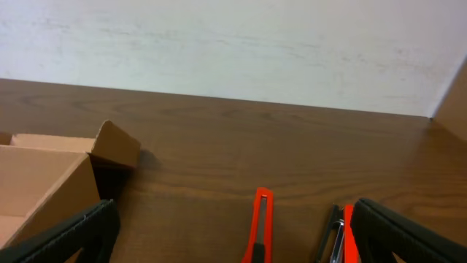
Given the gripper's current pointing direction, how far ahead of the fingertips is the orange box cutter near 260,238? I need it in millimeters.

126

What is the forward (approach-axis) distance from the jaw tips to the cardboard near 44,183? I need it in millimeters.

132

Tell me whether the orange box cutter near 260,238 is above or below the gripper axis in the wrist view, and how far. I need it in millimeters. Use signs: + is down.

157

How far should the hand move laterally to line up with the orange box cutter near 260,238? I need it in millimeters. Positive means right.

33

From the wrist camera, does the cardboard near 44,183 show up left or right of the gripper?

left

